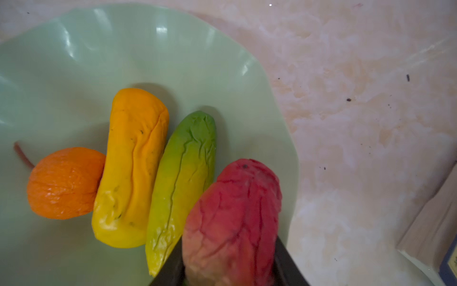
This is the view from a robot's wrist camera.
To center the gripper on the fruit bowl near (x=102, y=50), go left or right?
Left, that's it.
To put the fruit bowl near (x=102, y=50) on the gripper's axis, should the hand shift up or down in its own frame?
For pointing at the fruit bowl near (x=102, y=50), the required vertical shift in gripper coordinates is up.
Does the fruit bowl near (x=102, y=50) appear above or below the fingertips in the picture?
The fruit bowl near (x=102, y=50) appears above the fingertips in the picture.
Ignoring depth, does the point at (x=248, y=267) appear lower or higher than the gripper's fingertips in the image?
In the image, the point at (x=248, y=267) appears lower than the gripper's fingertips.
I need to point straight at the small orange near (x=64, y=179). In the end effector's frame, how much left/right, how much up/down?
In the tool frame, pointing the fingers straight at the small orange near (x=64, y=179) calls for a shift of 4.1 in to the left and 0.8 in up.
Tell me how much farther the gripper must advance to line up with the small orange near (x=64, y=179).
The small orange near (x=64, y=179) is 0.9 in ahead.
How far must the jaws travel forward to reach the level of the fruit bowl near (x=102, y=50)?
3.0 in more.
